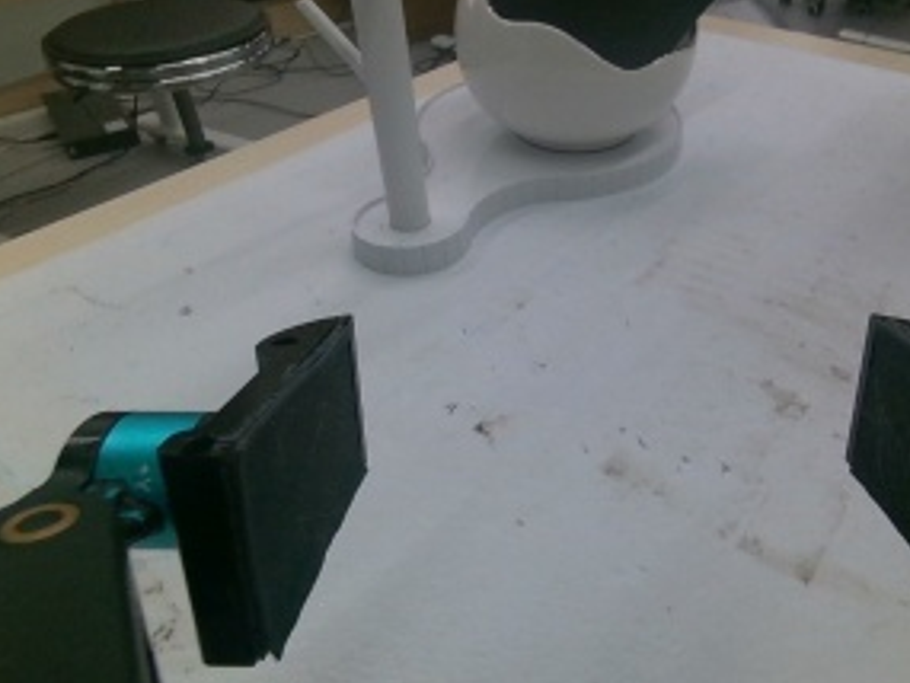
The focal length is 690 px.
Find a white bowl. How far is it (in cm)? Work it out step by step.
Pixel: (576, 103)
Edges: (458, 40), (667, 109)
Apparent span = sqrt((667 - 458)^2 + (109 - 40)^2) = 220 px
Actual span: about 11.9 cm
Depth = focal length * actual span / apparent span = 690 * 11.9 / 220 = 37.3 cm
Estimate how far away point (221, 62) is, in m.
1.02
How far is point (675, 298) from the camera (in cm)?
31.7
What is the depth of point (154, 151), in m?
1.87
